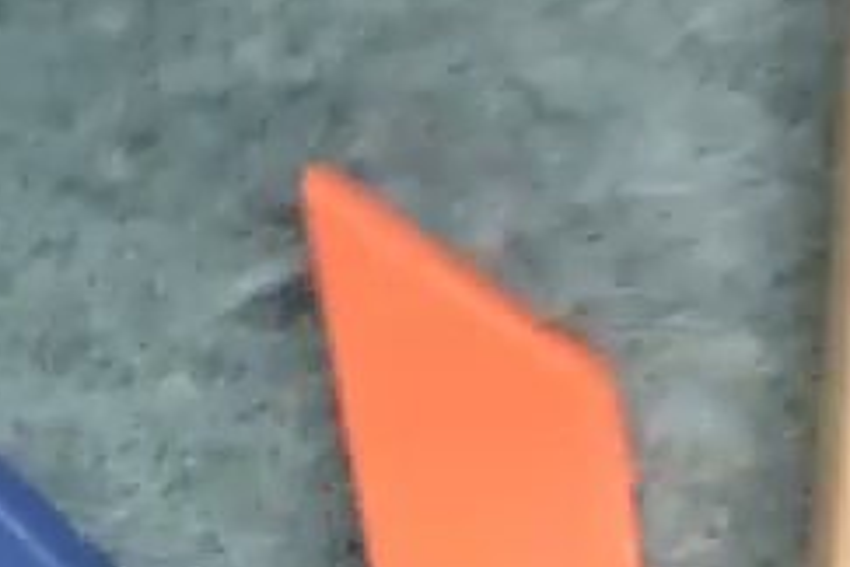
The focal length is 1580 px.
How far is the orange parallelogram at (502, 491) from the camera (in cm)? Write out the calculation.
Actual span: about 2.5 cm
Endpoints: (360, 516), (632, 469)
Span in pixels = sqrt((632 - 360)^2 + (516 - 469)^2) = 276 px
Distance from the camera = focal length * actual span / span in pixels = 1580 * 2.5 / 276 = 14.3 cm
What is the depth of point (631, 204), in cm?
14.3
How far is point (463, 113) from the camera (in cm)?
14.1
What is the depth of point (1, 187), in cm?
14.5
